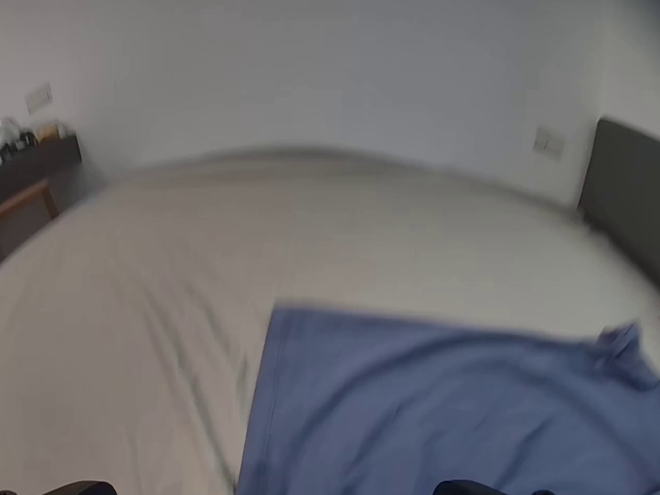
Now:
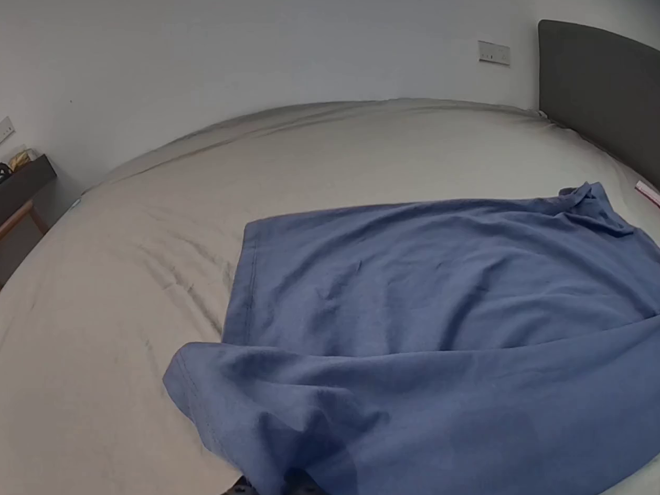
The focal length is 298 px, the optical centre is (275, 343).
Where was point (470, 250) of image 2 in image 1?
[513, 404]
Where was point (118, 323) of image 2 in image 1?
[102, 394]
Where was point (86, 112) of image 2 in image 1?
[127, 102]
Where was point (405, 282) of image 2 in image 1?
[443, 442]
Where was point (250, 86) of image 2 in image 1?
[300, 121]
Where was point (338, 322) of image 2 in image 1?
[364, 485]
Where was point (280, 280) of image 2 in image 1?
[305, 405]
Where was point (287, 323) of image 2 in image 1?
[306, 473]
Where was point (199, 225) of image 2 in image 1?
[218, 285]
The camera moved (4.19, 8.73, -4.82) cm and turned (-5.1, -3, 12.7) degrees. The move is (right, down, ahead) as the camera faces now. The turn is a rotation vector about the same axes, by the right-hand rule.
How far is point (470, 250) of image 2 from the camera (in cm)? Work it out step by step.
Same point in image 1: (513, 404)
Lens distortion: too large to triangulate
Depth by eye ≈ 27.1 cm
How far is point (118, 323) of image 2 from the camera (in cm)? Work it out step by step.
Same point in image 1: (102, 394)
Lens distortion: too large to triangulate
Depth by eye ≈ 32.6 cm
